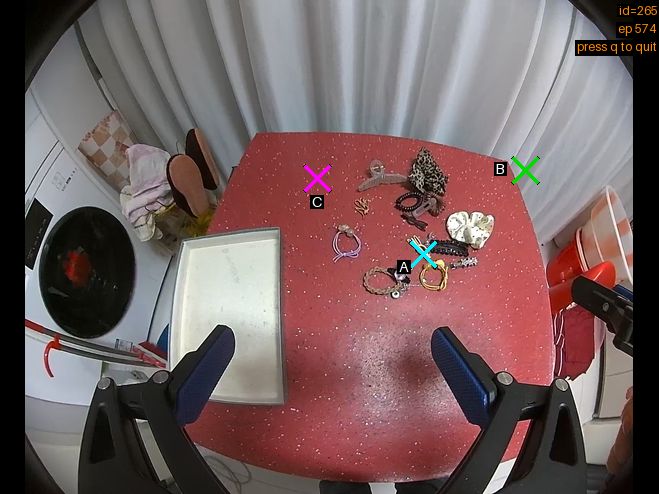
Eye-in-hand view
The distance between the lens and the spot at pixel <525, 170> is 560 mm.
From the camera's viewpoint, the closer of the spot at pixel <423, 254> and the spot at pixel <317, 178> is the spot at pixel <423, 254>.
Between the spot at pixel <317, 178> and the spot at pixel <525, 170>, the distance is 712 mm.
